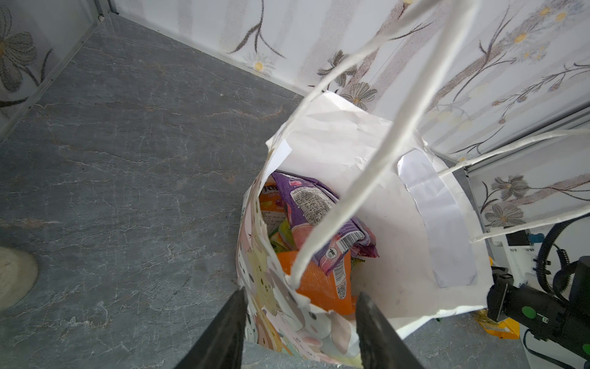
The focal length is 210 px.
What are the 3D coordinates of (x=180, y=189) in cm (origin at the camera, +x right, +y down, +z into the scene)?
(-19.7, 1.1, 33.6)

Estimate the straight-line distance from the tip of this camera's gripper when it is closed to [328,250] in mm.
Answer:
120

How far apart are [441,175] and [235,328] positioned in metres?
0.23

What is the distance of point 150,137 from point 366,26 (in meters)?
0.48

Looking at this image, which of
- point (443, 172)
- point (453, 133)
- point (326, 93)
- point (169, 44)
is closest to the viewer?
point (326, 93)

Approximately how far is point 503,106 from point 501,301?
0.57 meters

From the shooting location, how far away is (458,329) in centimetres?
47.9

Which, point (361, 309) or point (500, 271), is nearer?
point (361, 309)

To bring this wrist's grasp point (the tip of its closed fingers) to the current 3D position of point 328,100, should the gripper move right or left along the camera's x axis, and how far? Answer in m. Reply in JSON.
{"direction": "right", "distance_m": 0.022}

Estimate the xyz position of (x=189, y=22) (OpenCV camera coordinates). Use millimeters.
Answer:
(-247, -326, 449)

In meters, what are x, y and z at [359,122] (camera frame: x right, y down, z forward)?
(0.054, -0.052, 0.194)

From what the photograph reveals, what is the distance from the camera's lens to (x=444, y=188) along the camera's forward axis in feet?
0.72

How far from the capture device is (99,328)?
242 mm

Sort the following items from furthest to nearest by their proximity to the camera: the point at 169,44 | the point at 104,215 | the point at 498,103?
the point at 498,103 > the point at 169,44 > the point at 104,215

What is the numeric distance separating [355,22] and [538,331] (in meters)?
0.59

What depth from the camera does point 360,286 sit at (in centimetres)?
28.4

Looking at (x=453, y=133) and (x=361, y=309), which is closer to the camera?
(x=361, y=309)

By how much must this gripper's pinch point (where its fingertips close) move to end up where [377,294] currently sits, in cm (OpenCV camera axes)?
(9.6, 8.0, 16.2)

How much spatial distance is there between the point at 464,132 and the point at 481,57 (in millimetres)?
275

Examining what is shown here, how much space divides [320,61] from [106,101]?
0.44m

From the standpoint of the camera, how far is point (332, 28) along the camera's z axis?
0.45 metres

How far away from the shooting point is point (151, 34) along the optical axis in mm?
420

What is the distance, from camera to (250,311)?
195 mm

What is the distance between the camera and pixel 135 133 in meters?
0.34

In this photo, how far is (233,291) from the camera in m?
0.31

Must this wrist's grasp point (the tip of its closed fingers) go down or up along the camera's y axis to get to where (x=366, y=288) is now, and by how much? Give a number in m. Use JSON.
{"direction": "down", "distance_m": 0.081}

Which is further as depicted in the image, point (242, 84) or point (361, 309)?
point (242, 84)
